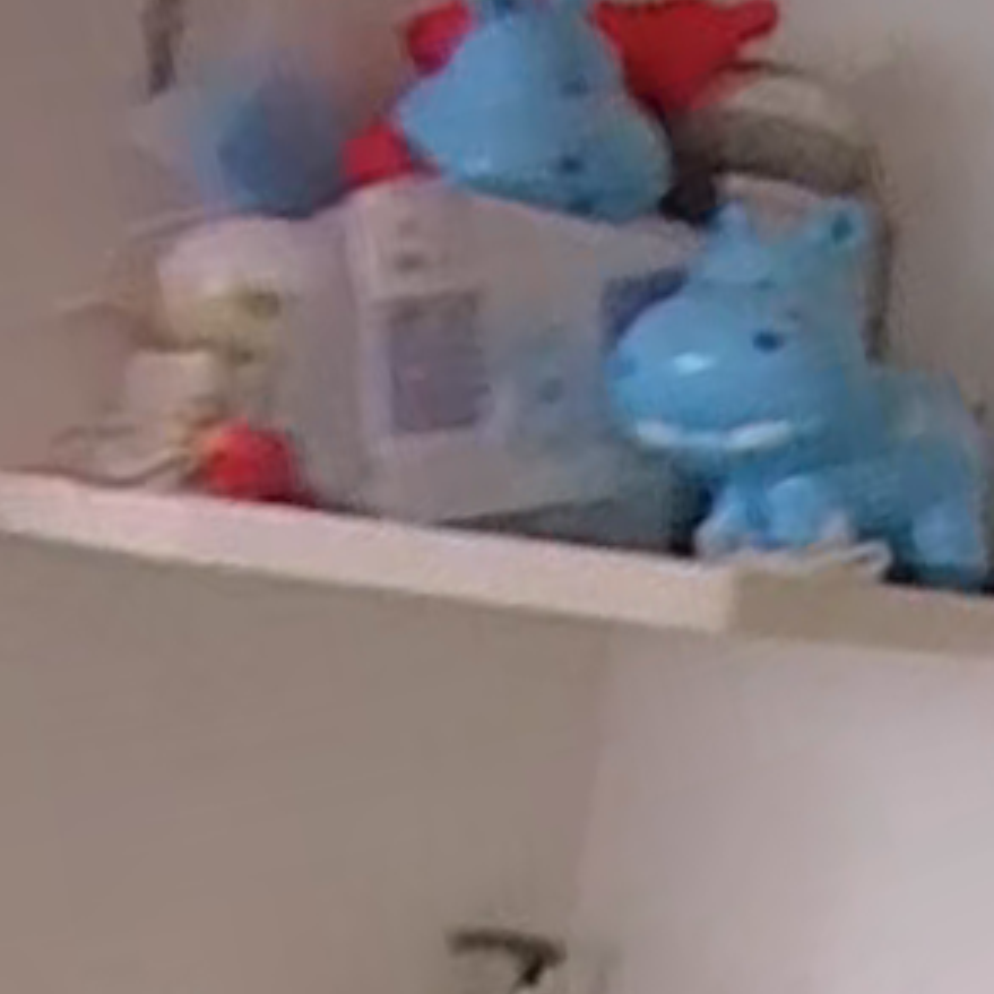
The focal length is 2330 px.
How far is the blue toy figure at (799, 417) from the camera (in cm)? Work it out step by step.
Edge pixels: (818, 203), (818, 556)
Physical size ≈ 11.1 cm
Size in pixels = 556 - 203 = 353 px
Depth = focal length × physical size / size in pixels = 2330 × 11.1 / 353 = 73.3 cm
